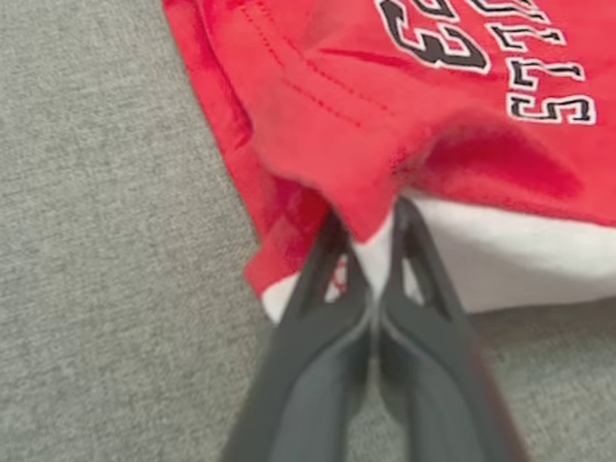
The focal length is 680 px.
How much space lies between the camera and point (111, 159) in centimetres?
15.2

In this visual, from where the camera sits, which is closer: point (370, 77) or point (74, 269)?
point (370, 77)

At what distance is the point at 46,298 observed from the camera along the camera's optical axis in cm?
13.6

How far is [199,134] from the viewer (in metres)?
0.156

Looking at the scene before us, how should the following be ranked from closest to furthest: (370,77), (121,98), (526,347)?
(370,77) < (526,347) < (121,98)

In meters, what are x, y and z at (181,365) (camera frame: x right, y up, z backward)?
(-0.024, -0.025, -0.131)

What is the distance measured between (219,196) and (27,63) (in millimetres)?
62

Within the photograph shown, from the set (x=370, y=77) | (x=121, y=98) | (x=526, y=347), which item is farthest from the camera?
(x=121, y=98)

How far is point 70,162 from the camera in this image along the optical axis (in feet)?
0.498

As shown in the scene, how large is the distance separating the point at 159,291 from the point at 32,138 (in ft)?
0.161

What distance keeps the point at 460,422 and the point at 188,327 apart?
7.6 cm

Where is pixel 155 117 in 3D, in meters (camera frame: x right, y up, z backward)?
(-0.036, 0.026, -0.158)

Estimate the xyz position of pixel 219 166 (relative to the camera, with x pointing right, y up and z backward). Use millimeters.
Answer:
(-20, 15, -152)

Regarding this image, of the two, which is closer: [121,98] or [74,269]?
[74,269]

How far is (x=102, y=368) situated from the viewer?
13.1 cm

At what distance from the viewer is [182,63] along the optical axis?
6.59 inches

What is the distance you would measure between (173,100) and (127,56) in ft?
0.063

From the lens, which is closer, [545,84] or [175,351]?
[175,351]

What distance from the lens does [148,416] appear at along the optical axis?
0.127 meters

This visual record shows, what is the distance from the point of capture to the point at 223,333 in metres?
0.135

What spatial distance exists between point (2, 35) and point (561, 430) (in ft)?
0.521

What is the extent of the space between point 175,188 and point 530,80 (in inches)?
3.35

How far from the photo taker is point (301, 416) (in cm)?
7.0
